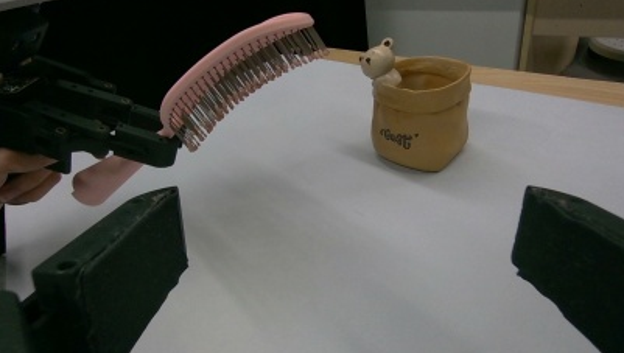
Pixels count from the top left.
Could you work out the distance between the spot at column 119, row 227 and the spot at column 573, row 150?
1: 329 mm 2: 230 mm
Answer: 1: 329 mm
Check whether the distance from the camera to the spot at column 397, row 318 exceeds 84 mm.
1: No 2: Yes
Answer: 2: Yes
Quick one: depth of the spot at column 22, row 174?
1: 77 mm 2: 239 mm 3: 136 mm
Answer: 2: 239 mm
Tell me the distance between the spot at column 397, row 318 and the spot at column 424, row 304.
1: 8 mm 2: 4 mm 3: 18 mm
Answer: 3: 18 mm
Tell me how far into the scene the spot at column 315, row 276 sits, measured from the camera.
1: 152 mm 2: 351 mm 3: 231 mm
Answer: 3: 231 mm
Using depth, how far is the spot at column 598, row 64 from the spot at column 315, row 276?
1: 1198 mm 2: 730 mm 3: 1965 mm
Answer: 3: 1965 mm
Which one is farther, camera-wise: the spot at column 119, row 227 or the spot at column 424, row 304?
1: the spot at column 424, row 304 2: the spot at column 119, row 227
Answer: 1: the spot at column 424, row 304
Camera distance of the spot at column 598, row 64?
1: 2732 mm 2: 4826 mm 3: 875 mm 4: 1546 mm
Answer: 4: 1546 mm
